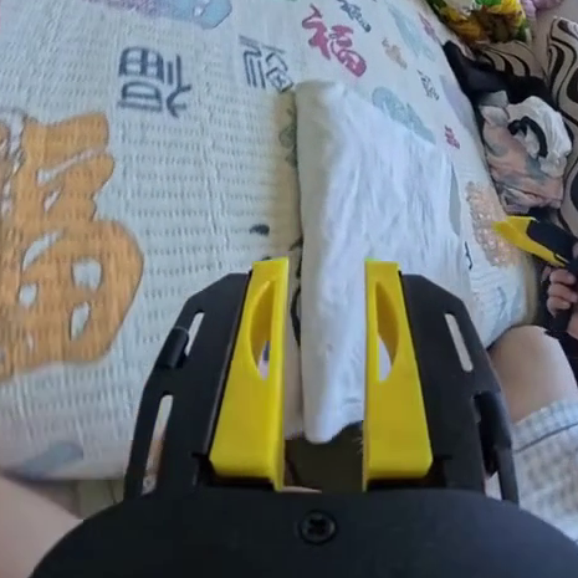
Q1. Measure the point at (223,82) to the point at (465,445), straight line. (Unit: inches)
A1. about 12.0 in

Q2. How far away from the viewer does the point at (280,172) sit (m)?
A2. about 0.284 m

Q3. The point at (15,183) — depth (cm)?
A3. about 16.5 cm

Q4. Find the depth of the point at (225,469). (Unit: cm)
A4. about 6.6 cm

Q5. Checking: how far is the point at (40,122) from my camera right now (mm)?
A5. about 177 mm

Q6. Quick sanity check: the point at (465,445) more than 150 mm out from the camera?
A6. no

